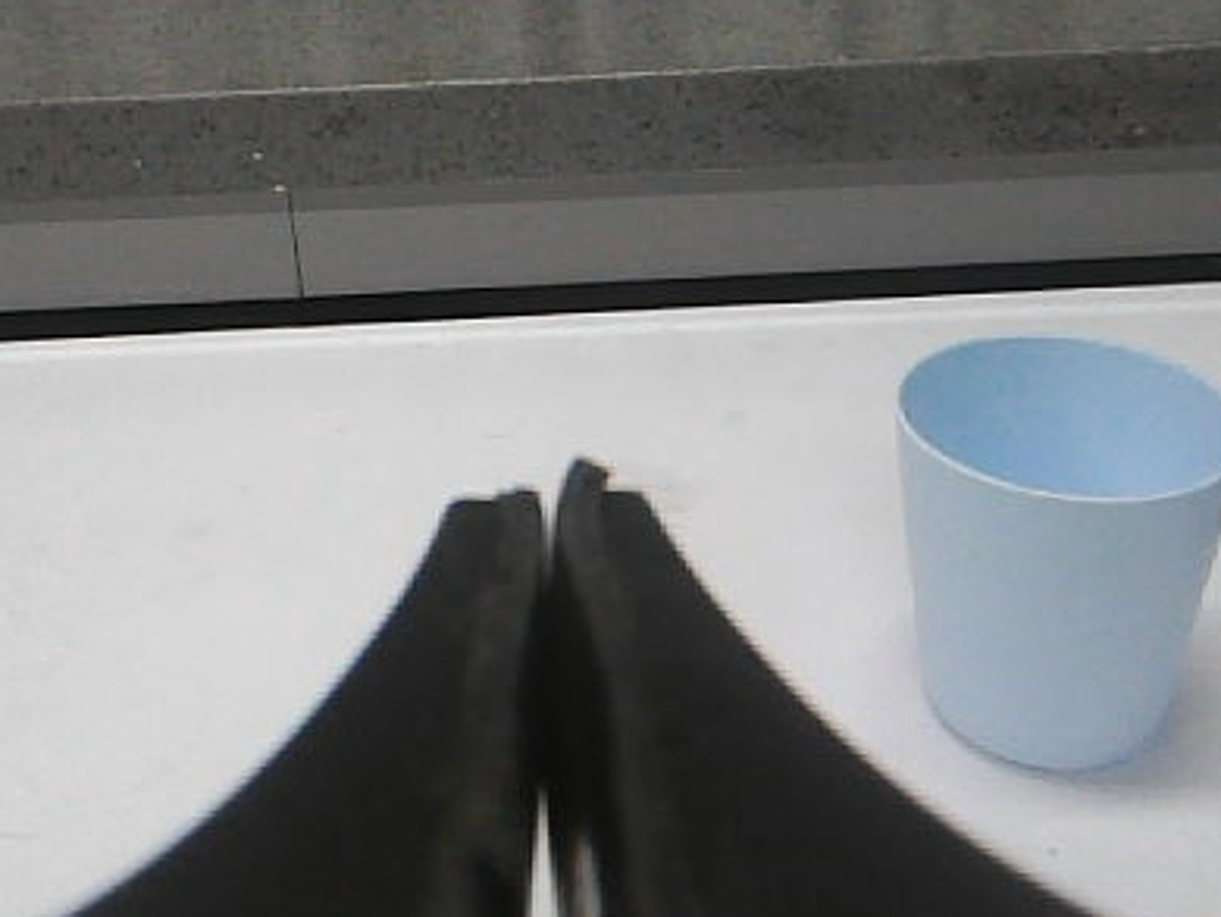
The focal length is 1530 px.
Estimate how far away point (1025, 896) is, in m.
0.067
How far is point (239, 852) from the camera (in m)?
0.070
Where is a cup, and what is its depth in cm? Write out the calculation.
Position in the image: (1075, 464)
Opposite edges: (1072, 339), (1072, 768)
Size in the image = 768 - 339 = 429 px
Actual size ~ 10.1 cm
Depth = focal length * actual size / size in the image = 1530 * 10.1 / 429 = 36.0 cm
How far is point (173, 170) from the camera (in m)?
0.564
